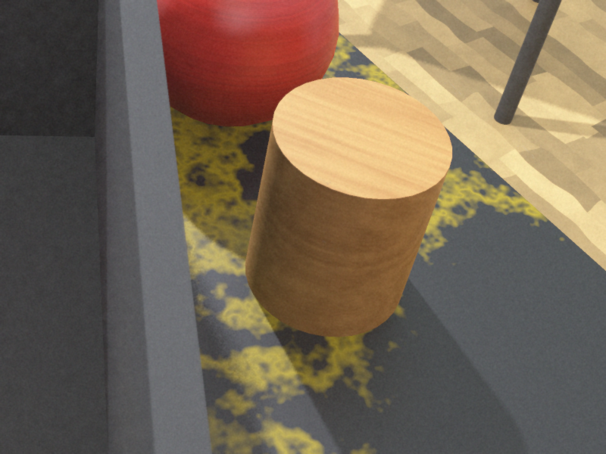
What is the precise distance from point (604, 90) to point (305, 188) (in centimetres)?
145.0

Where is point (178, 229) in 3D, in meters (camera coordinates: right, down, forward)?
(-0.020, 0.000, 0.160)

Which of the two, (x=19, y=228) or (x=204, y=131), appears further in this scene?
(x=204, y=131)

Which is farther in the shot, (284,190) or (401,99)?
(401,99)

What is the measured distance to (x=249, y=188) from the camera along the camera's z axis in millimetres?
345

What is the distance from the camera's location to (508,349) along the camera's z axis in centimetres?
31.4

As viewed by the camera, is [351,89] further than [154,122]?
Yes

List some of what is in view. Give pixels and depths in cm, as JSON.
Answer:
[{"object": "cylinder", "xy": [344, 203], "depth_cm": 26.5}]

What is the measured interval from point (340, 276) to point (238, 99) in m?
0.079

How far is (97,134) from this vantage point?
321 mm

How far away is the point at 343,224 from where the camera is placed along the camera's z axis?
0.270m

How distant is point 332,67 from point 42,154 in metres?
0.127

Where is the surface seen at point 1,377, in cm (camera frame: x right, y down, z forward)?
(-8.2, 4.1, 27.2)

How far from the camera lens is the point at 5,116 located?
332 millimetres

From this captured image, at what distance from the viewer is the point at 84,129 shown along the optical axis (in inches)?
13.46

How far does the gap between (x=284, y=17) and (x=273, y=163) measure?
66 mm

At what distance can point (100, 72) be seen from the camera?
0.971 feet

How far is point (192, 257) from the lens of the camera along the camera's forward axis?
318 mm
